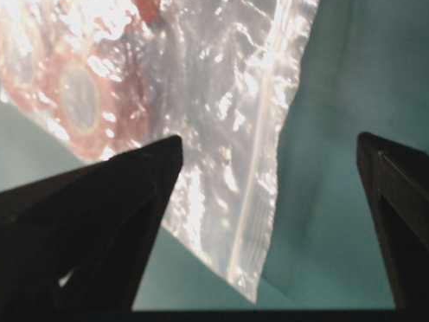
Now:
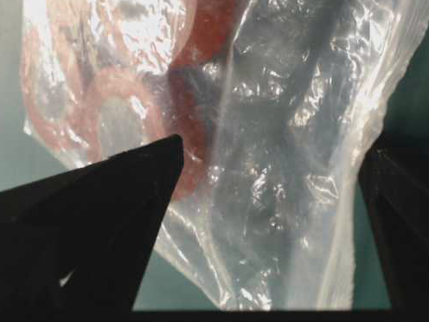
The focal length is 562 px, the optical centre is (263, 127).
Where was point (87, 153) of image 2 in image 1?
[56, 111]
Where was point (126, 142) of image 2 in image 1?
[87, 100]
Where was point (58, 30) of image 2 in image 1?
[25, 7]
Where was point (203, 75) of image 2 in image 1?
[142, 38]
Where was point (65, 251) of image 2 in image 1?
on the gripper
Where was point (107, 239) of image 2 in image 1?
on the gripper
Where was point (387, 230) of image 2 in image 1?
on the gripper
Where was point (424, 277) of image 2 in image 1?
on the gripper
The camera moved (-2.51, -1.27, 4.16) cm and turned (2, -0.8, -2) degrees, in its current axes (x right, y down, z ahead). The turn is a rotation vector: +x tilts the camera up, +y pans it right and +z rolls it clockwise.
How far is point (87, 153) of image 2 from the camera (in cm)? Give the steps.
In image 1: (56, 111)
Lens distortion: small
With the camera's turn undone = (56, 111) rotated by (-2, 0.8, 2) degrees = (65, 124)
Shift in y = 124 - 153 = -29 px
Pixels from centre = 124 - 127 = -3 px
Depth = (focal length * move down - pixels from centre * move ahead) / shift = (562 * (-1.27) - (-3) * 4.16) / (-29) = (-713.74 - (-12.48)) / (-29) = -701.26 / (-29) = 24.2 cm
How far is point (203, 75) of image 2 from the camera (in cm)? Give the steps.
In image 1: (142, 38)
Lens distortion: small
With the camera's turn undone = (142, 38) rotated by (-2, 0.8, 2) degrees = (154, 54)
Shift in x = 154 - 203 = -49 px
Pixels from centre = 154 - 263 = -109 px
Depth = (focal length * move right - pixels from centre * move ahead) / shift = (562 * (-2.51) - (-109) * 4.16) / (-49) = (-1410.62 - (-453.44)) / (-49) = -957.18 / (-49) = 19.5 cm
